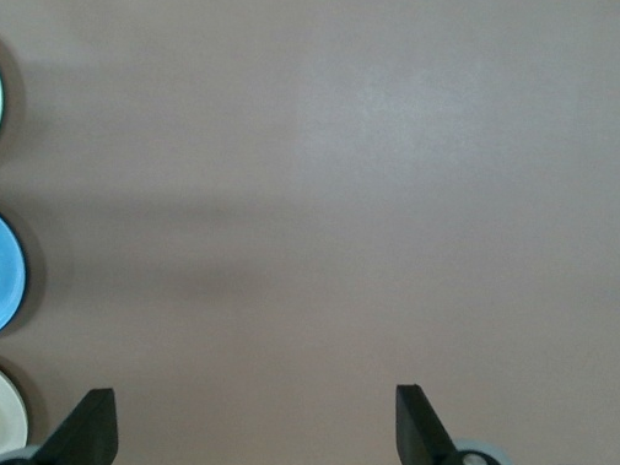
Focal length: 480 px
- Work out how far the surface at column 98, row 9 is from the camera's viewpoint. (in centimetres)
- Roughly 55.9 centimetres.
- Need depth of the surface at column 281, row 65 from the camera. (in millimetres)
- About 571 millimetres.
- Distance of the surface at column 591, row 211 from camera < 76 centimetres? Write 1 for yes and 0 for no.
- 1
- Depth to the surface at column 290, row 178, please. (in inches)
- Around 23.3 inches.
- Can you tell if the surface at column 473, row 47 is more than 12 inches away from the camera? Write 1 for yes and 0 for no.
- 1
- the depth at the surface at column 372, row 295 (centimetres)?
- Depth: 61.6 centimetres.
